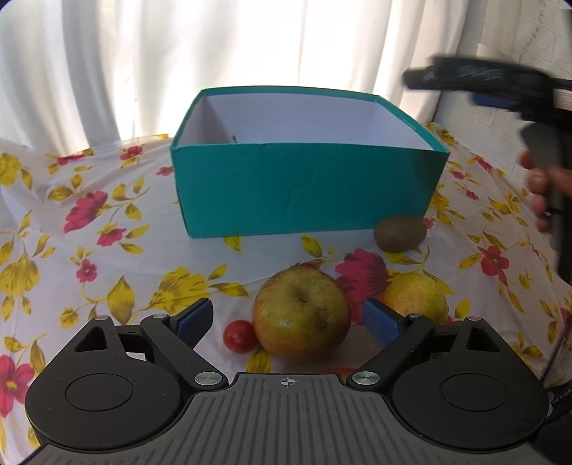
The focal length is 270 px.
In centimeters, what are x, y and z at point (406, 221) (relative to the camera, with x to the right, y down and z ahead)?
(13.1, -1.5, 27.0)

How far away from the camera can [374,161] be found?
0.779 feet

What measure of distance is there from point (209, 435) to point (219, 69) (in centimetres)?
49.8

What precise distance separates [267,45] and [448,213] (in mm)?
413

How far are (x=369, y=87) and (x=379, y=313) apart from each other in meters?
0.54

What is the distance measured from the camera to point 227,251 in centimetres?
26.8

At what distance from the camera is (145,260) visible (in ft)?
0.83

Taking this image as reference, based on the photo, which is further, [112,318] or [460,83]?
[112,318]

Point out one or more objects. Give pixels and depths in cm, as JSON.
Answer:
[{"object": "curtain", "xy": [250, 47], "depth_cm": 38.1}, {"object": "small red tomato", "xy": [240, 336], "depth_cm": 18.9}, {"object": "flowered cloth", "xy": [107, 250], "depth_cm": 25.5}, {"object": "brown kiwi", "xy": [400, 233], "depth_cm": 26.4}, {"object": "apple", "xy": [301, 313], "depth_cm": 16.4}, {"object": "yellow fruit", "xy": [417, 295], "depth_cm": 18.5}]

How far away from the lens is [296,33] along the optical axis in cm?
38.0

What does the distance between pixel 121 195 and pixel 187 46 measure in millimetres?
268

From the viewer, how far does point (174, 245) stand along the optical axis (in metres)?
0.27

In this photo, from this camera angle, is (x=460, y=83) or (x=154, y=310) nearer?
(x=460, y=83)

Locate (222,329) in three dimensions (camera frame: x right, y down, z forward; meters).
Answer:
(-0.053, 0.078, 0.209)

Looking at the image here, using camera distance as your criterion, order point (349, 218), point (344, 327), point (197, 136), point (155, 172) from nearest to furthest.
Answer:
point (344, 327) → point (349, 218) → point (197, 136) → point (155, 172)

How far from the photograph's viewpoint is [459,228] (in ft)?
1.06

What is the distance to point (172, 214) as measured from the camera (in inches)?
11.94

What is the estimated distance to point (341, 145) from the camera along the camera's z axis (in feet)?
0.72
